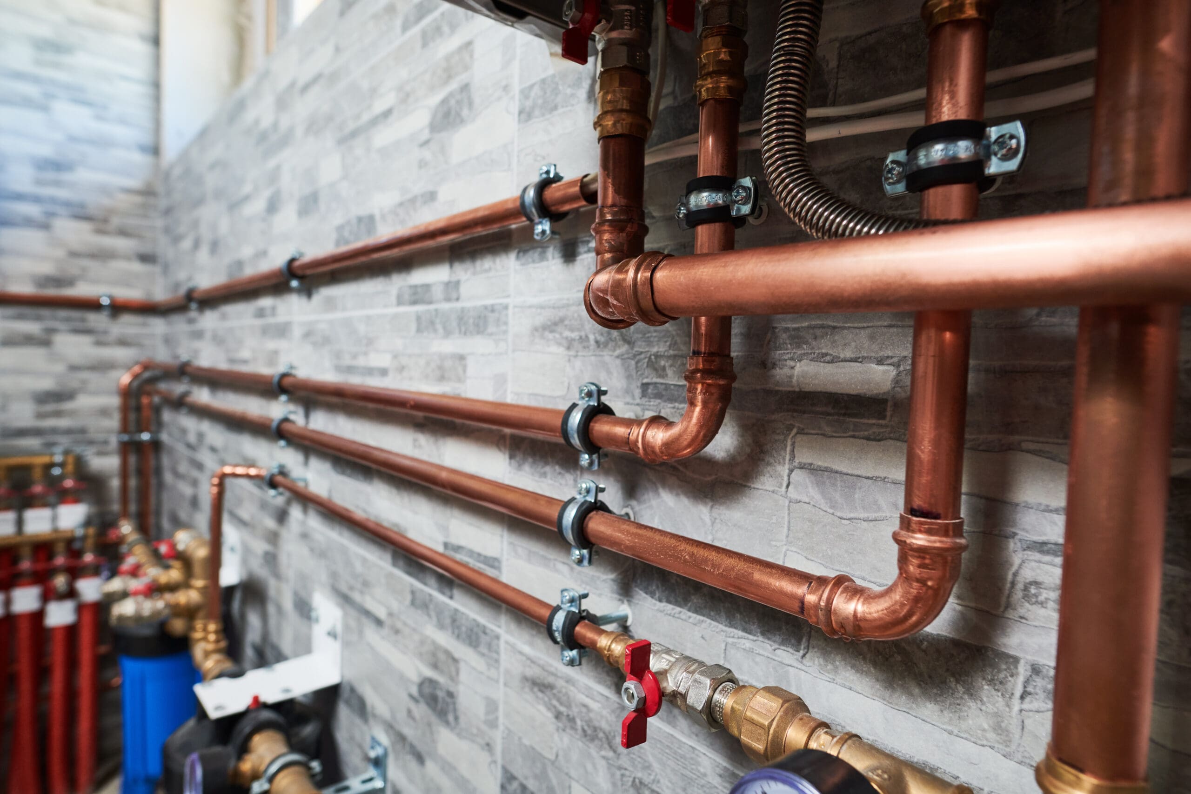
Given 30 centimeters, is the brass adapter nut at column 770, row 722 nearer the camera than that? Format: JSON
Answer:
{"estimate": false}
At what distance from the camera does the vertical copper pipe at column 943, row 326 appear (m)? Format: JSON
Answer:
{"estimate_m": 0.329}
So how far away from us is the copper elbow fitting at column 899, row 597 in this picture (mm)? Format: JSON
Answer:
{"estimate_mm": 334}
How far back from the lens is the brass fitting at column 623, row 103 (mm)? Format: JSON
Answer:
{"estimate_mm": 439}
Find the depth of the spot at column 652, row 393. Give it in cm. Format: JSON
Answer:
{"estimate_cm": 52.0}
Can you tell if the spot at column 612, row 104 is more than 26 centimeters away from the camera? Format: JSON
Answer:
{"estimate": true}
